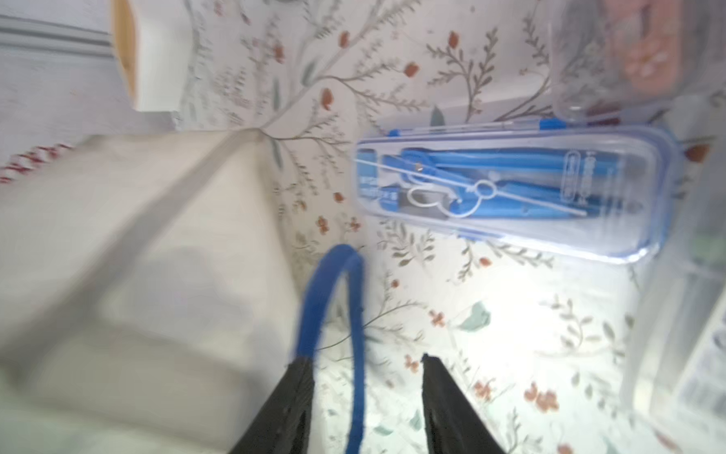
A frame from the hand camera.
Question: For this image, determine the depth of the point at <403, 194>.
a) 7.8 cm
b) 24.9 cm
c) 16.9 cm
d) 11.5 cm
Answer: c

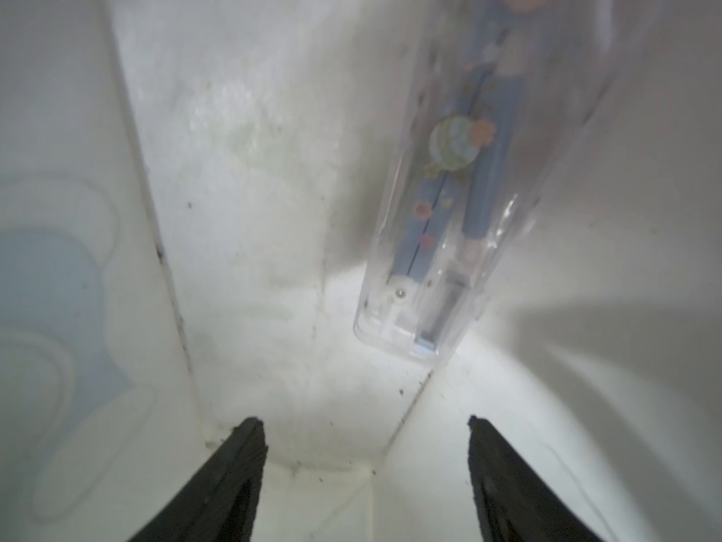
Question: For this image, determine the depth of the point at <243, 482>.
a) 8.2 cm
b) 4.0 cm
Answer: a

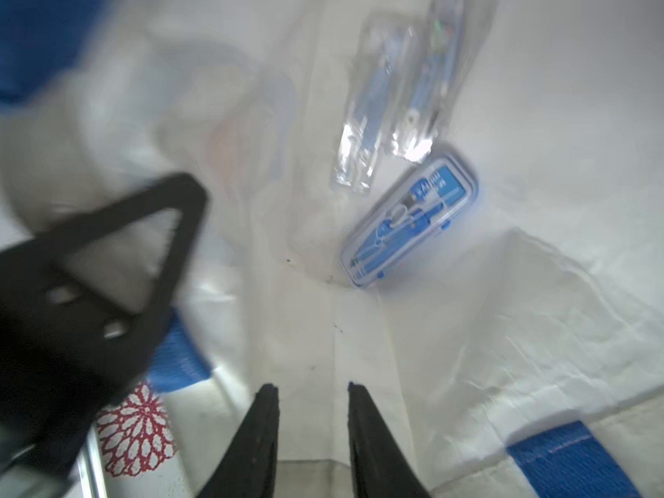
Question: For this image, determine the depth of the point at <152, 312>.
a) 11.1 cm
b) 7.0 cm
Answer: a

